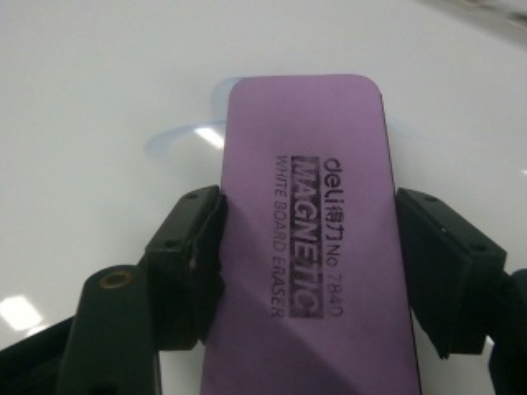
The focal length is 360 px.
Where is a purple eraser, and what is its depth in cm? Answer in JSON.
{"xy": [312, 333], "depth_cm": 7.6}
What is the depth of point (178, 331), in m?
0.070
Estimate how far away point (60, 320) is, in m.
0.117
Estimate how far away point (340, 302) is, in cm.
7.8
